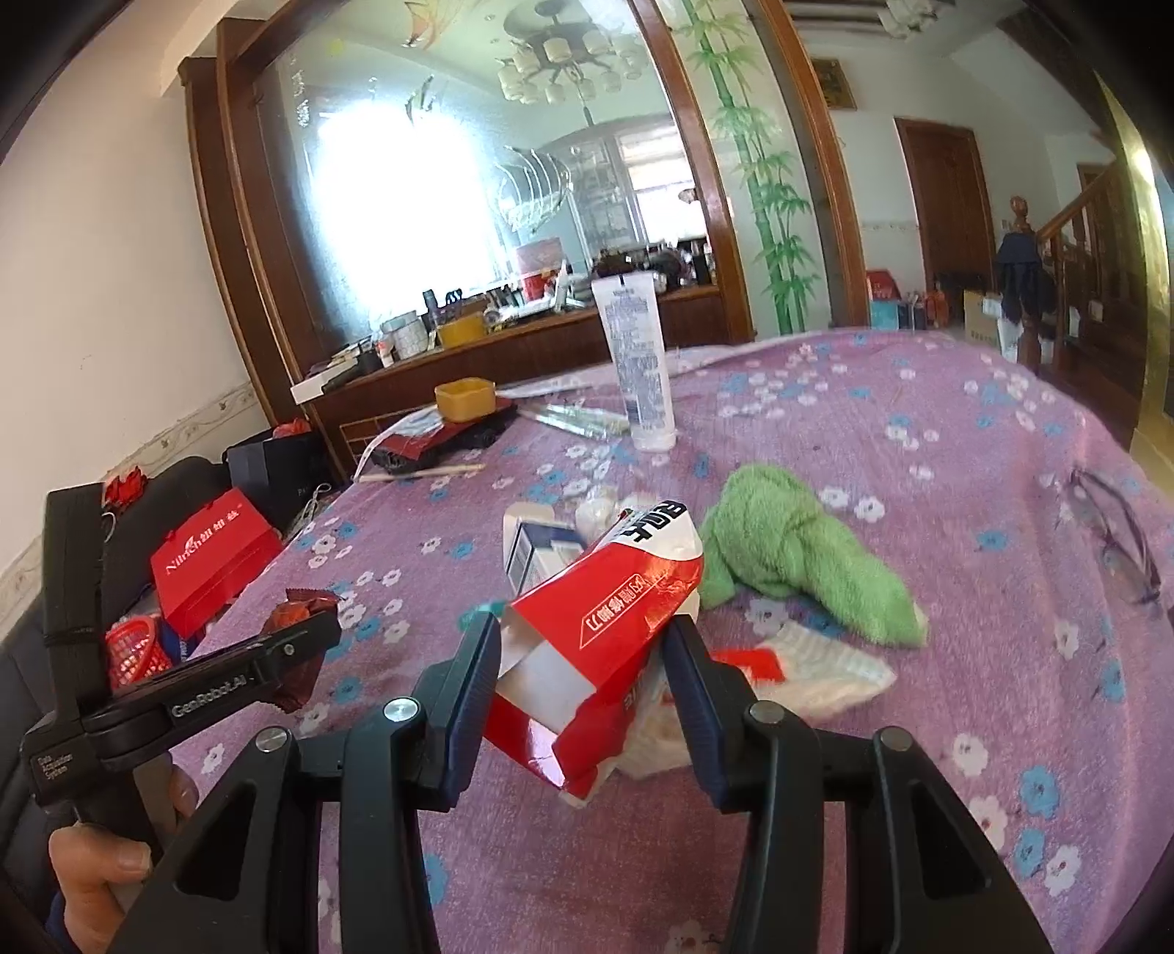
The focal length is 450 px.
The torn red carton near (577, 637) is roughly 3.5 centimetres across.
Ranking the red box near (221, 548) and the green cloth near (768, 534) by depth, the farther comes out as the red box.
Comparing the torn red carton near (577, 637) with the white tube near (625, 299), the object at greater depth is the white tube.
